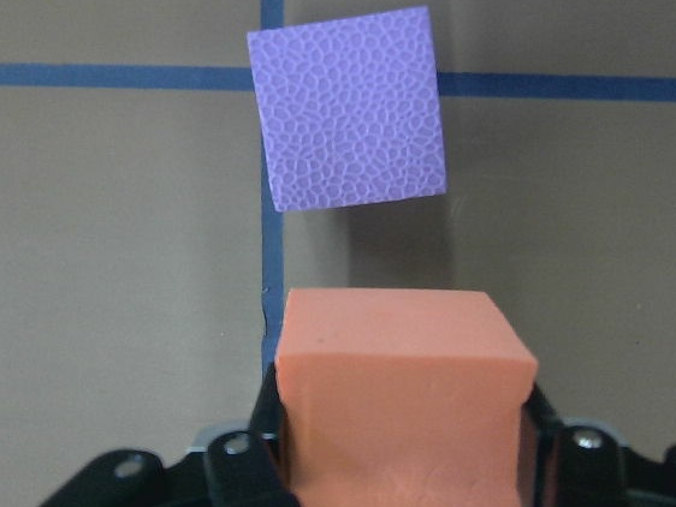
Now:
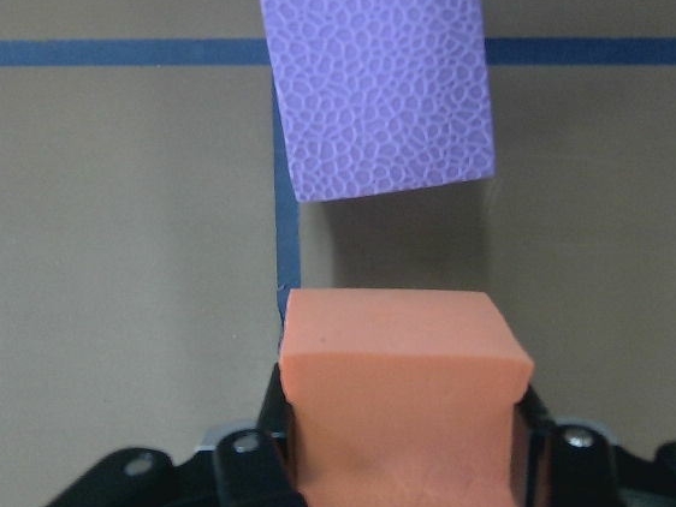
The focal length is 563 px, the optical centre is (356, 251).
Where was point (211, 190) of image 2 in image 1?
[203, 201]
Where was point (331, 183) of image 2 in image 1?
[305, 195]
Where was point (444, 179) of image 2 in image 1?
[403, 195]
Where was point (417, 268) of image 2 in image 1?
[388, 275]
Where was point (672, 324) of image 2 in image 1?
[618, 331]
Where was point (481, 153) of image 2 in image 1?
[435, 173]
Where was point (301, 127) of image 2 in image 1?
[280, 147]
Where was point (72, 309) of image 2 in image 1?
[73, 306]
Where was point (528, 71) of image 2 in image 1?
[487, 102]
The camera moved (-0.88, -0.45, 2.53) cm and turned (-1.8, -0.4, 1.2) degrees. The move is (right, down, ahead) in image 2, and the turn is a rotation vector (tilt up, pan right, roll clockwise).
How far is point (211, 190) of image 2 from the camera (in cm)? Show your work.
In image 1: (203, 201)
Lens distortion: small
With the camera's turn undone = (203, 201) rotated by (1.8, 0.4, -1.2) degrees = (206, 186)
Disparity in x = 206 - 211 = -5 px, too small to triangulate
Depth by eye ≈ 23.1 cm
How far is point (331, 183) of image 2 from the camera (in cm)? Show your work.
In image 1: (305, 195)
Lens distortion: small
With the camera's turn undone = (305, 195) rotated by (1.8, 0.4, -1.2) degrees = (307, 178)
Disparity in x = 307 - 331 = -24 px
Pixels from centre = 307 - 356 = -49 px
Depth = (focal length * move right - pixels from centre * move ahead) / disparity = (563 * (-0.88) - (-49) * 2.53) / (-24) = (-495.44 - (-123.97)) / (-24) = -371.47 / (-24) = 15.5 cm
